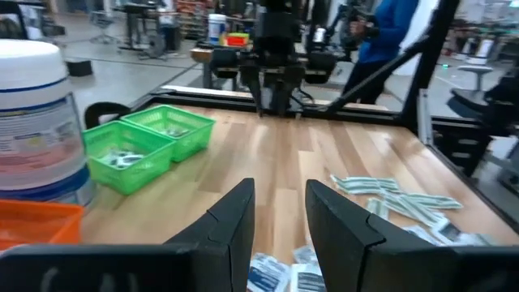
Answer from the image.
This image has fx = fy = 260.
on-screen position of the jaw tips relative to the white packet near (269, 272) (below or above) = above
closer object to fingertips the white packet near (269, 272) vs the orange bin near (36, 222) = white packet
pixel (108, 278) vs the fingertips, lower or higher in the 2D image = lower
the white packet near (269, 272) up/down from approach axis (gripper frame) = 0.181 m down
